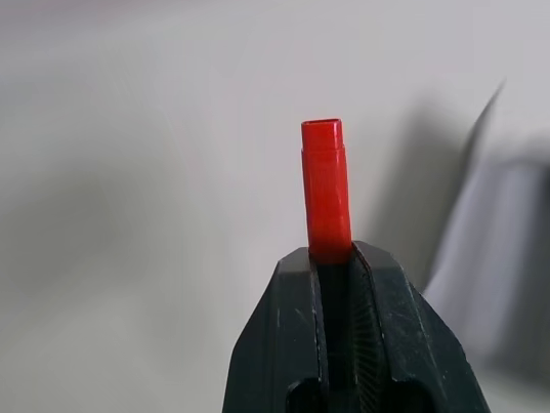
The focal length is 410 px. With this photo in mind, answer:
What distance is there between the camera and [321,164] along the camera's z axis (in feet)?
0.302

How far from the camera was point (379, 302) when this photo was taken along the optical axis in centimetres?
6.7

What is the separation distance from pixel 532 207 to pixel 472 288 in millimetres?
74

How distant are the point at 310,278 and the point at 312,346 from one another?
1.7 centimetres

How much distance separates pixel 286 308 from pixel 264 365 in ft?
0.034

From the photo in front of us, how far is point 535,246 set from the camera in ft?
0.829

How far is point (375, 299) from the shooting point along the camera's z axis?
68mm

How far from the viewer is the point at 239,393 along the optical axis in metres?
0.058

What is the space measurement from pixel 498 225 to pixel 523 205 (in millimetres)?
26

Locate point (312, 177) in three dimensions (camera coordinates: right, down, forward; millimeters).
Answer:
(9, -6, 92)

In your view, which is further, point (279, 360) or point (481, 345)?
point (481, 345)

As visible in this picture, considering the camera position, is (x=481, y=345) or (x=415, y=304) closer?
(x=415, y=304)

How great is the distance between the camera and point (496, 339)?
0.760ft

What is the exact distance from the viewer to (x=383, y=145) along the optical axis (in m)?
0.267

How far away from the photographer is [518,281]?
244 mm

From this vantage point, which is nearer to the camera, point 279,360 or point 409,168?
point 279,360

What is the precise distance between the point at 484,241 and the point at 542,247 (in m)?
0.041

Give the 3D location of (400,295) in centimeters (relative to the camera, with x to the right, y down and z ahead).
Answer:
(2.2, 1.6, 6.9)

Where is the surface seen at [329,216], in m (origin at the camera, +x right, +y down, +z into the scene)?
(0.012, 0.002, 0.092)

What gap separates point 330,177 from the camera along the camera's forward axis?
3.62 inches

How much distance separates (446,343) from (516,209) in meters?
0.240
